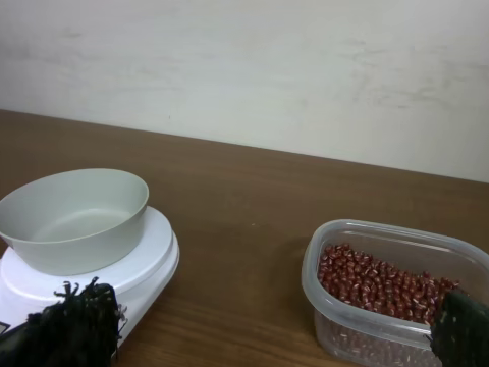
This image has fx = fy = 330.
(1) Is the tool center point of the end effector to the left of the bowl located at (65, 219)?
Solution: No.
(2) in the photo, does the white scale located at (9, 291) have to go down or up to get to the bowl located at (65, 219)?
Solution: Up.
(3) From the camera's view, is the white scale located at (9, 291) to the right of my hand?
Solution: No.
